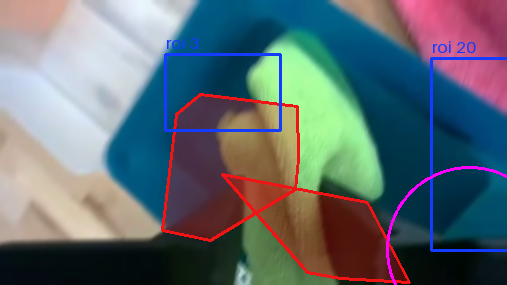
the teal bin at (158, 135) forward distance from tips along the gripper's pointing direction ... 12.6cm
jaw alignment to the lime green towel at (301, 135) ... 0.7cm right / 2.4cm up
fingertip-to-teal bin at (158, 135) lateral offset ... 10.1cm left
